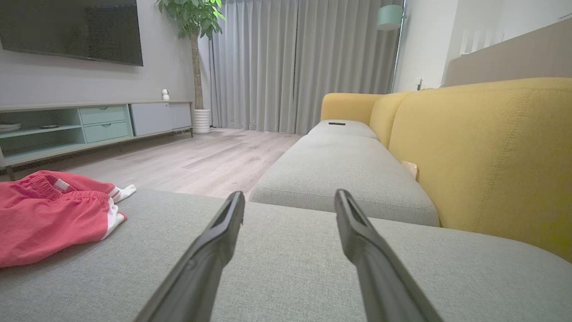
[request] How far from the camera would you say the spot at pixel (246, 130) is? Give it in cm. Number only.
[reply] 402
[request] Depth reading at the spot at pixel (243, 80)? Give it in cm. Number only.
[reply] 399
[request] Which of the spot at pixel (81, 153) and the spot at pixel (533, 214) is at the front, depth-wise?
[reply] spot at pixel (533, 214)
[request] Estimate the distance that separates the spot at pixel (43, 74) and the spot at pixel (246, 130). Give it in cm. Number only.
[reply] 259
[request] How far is the spot at pixel (321, 138) to the spot at pixel (243, 80)? Give it in cm. Number only.
[reply] 307
[request] Would you say the spot at pixel (43, 74) lies more than 120 cm from where the camera is? (yes/no)
[reply] yes
[request] How far does the spot at pixel (494, 248) lie from the point of view of this shot? Give it in cm. Number only.
[reply] 36
